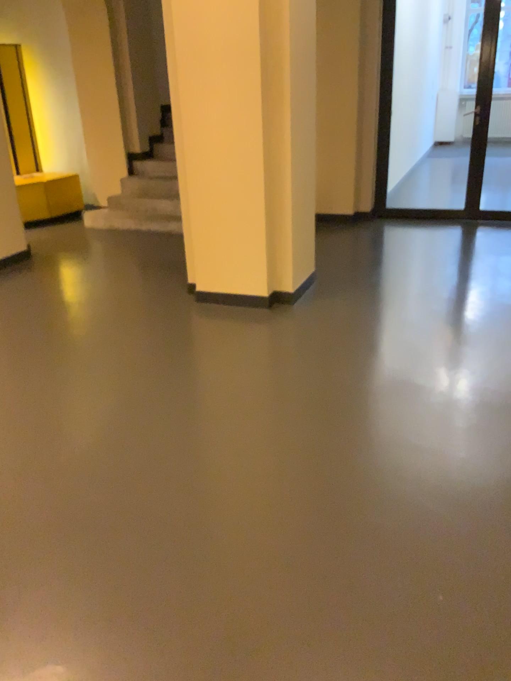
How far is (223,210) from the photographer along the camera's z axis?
3703 millimetres

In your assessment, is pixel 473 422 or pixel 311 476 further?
pixel 473 422

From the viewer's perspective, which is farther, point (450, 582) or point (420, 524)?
point (420, 524)

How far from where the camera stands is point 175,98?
3.54 metres

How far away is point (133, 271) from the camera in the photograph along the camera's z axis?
4.80 metres

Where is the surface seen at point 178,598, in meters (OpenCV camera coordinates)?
(-0.22, 0.78, 1.68)

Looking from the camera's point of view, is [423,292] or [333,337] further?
[423,292]

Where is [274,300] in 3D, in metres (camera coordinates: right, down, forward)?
(0.13, -0.22, 3.91)

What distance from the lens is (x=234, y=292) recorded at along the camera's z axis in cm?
394

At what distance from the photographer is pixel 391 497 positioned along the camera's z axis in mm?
2064

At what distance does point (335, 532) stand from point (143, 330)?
6.81 feet

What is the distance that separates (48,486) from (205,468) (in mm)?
599

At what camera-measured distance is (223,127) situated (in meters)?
3.50

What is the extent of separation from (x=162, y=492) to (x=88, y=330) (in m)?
1.79

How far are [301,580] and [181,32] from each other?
119 inches

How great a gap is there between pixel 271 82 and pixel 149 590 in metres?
2.87

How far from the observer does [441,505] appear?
6.62 ft

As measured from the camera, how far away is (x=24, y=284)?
4648 mm

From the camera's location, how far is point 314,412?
8.63ft

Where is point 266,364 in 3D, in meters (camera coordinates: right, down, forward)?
(0.06, 0.17, 3.10)

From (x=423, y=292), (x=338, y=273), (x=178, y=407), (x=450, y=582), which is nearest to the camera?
(x=450, y=582)

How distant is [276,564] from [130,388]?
4.56 ft

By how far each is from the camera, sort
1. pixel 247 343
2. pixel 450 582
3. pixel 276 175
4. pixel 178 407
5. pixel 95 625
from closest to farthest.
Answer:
pixel 95 625 → pixel 450 582 → pixel 178 407 → pixel 247 343 → pixel 276 175
